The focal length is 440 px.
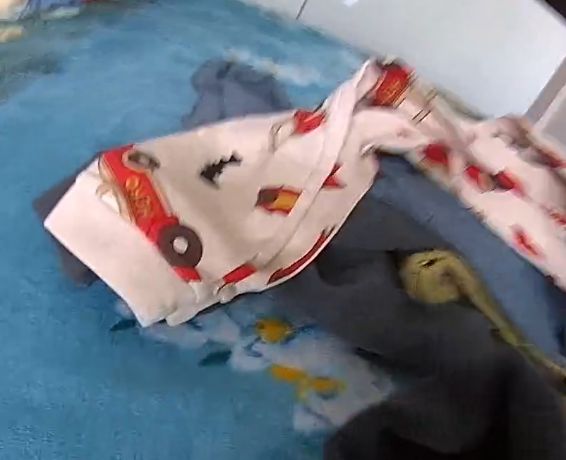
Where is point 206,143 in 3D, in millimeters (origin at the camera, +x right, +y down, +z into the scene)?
(-56, -66, 315)

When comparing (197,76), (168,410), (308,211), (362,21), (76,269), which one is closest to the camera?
(168,410)

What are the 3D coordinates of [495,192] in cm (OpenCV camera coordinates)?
(13.9, -3.2, 26.3)

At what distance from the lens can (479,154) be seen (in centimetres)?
27.4

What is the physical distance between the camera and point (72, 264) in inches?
9.10

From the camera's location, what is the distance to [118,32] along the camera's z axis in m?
0.631

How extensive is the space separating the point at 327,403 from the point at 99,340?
0.434 ft

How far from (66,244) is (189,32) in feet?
2.152

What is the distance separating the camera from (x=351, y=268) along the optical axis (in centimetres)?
26.9

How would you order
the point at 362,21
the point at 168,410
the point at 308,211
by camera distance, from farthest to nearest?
the point at 362,21
the point at 308,211
the point at 168,410

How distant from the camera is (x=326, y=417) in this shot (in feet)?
0.728

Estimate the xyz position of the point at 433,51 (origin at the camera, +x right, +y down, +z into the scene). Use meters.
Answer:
(0.555, -0.715, 1.498)

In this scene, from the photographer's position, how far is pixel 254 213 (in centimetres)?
26.9

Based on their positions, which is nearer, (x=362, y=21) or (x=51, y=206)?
(x=51, y=206)

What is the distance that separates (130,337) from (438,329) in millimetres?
182

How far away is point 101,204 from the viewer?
23.1 centimetres

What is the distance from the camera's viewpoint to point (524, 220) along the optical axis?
0.830 feet

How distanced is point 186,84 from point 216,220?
335 millimetres

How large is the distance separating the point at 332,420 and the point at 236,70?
345mm

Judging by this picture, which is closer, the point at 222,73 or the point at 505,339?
the point at 505,339

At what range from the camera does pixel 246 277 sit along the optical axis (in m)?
0.237

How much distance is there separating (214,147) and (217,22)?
0.700 m

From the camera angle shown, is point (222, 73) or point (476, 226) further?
point (222, 73)
